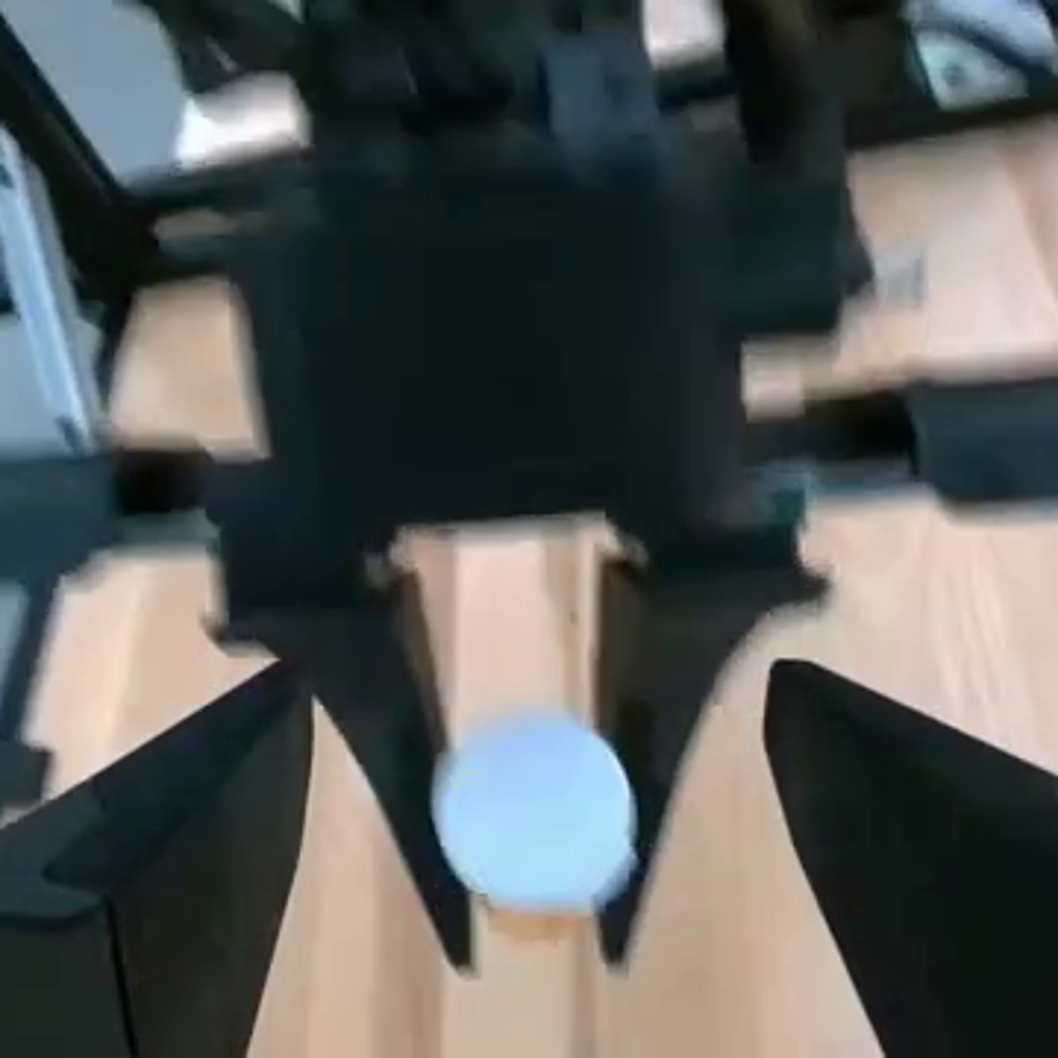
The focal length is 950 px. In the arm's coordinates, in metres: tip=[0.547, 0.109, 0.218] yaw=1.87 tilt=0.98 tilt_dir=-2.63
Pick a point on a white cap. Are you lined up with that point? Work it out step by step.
White cap: at (536, 809)
Going straight down, the gripper lands at: (574, 759)
Gap right in the image ≈ -0.005 m
Gap up in the image ≈ -0.007 m
Image right, in the arm's axes = (cos(yaw), sin(yaw)) = (cos(1.87), sin(1.87)) = (-0.295, 0.956)
Image up, in the arm's axes = (-sin(yaw), cos(yaw)) = (-0.956, -0.295)
Move = gap right × image right + gap up × image up = -0.005 × (-0.295, 0.956) + (-0.007) × (-0.956, -0.295) = (0.008, -0.003) m
Target = tip + move = (0.547, 0.109) + (0.008, -0.003) = (0.555, 0.106) m
Length of the move = √(0.008² + (-0.003)²) = 0.009 m
Lined up (within 0.02 m)? 0.009 < 0.02, so yes
